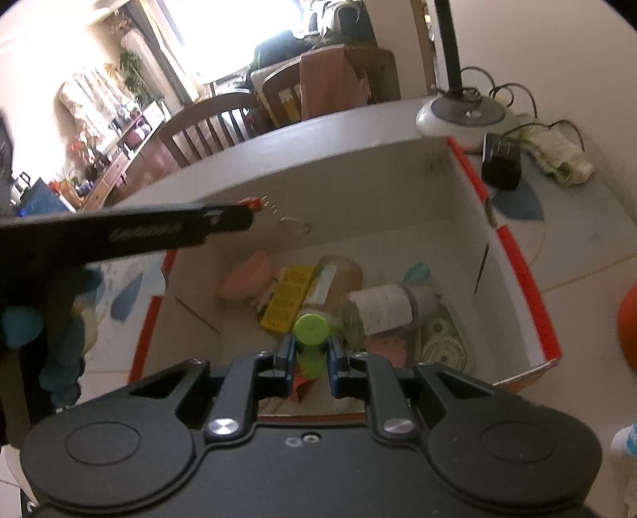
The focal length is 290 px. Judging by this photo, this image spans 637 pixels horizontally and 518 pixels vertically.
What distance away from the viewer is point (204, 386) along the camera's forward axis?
0.08m

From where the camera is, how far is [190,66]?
3.57 metres

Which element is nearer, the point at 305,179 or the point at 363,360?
the point at 363,360

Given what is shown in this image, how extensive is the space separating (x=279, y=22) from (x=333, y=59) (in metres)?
3.85

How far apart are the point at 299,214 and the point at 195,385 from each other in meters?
0.25

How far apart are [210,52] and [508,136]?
480.0cm

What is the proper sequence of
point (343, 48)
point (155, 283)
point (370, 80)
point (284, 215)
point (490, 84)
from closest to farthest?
point (284, 215), point (155, 283), point (490, 84), point (343, 48), point (370, 80)

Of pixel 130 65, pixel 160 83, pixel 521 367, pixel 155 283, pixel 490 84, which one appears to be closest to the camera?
pixel 521 367

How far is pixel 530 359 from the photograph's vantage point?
0.420 feet

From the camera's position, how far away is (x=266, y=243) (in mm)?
343

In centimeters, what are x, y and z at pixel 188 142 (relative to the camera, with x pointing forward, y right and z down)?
(102.1, -48.8, -50.6)

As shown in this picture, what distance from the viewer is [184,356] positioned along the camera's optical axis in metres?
0.25

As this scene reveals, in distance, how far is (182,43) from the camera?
322.5 cm

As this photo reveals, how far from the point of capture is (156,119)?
3441mm

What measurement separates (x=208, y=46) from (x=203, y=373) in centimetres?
499.6

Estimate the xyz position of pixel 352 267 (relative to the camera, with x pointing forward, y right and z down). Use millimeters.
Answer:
(264, 35, -3)

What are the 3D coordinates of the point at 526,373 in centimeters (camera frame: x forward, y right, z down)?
(10.8, 10.1, 4.8)

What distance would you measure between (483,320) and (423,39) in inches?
81.65

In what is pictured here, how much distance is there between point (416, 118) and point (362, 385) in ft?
1.62

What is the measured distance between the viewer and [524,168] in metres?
0.31

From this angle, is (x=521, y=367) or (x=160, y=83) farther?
(x=160, y=83)

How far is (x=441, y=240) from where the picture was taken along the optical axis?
0.29m
